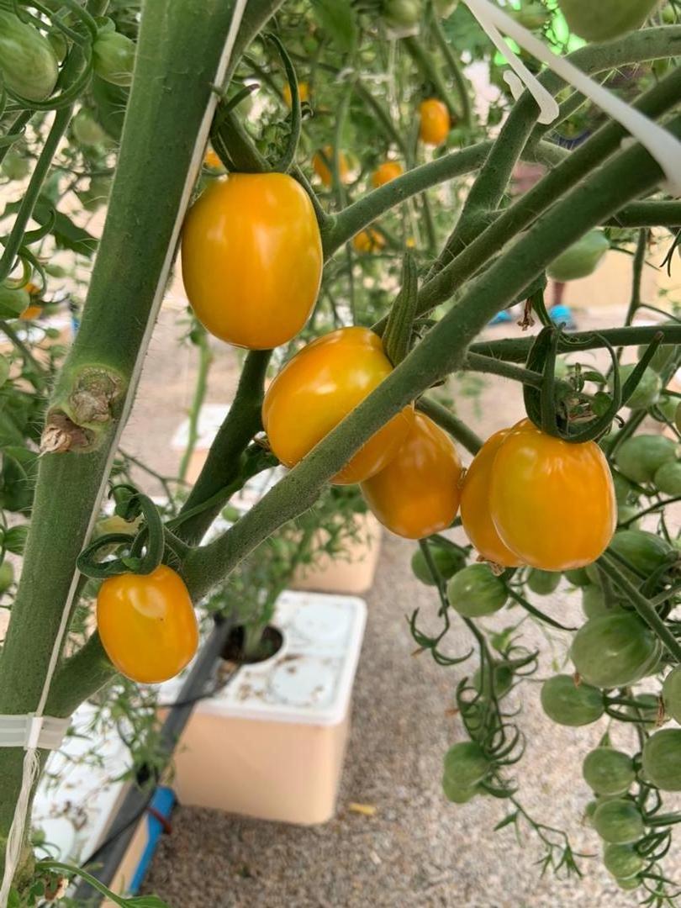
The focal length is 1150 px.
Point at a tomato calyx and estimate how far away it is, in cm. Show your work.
Position in the image: (572, 398)
Edge pixels: (526, 367), (630, 400)
Apparent size = sqrt((630 - 526)^2 + (400 - 367)^2) = 109 px
True size ≈ 2.9 cm
Distance from the camera = focal length * true size / apparent size = 1150 * 2.9 / 109 = 30.6 cm
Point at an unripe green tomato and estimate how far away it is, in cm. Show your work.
Position in the image: (571, 701)
Edge pixels: (541, 690), (603, 712)
Apparent size = sqrt((603 - 541)^2 + (712 - 690)^2) = 66 px
True size ≈ 2.3 cm
Distance from the camera = focal length * true size / apparent size = 1150 * 2.3 / 66 = 40.1 cm
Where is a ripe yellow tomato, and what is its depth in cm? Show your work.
Position in the image: (252, 259)
Edge pixels: (250, 173), (252, 348)
Apparent size = sqrt((252 - 250)^2 + (348 - 173)^2) = 175 px
True size ≈ 4.4 cm
Distance from the camera = focal length * true size / apparent size = 1150 * 4.4 / 175 = 28.9 cm
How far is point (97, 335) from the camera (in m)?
0.295
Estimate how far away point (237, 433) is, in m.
0.346
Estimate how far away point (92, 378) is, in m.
0.293
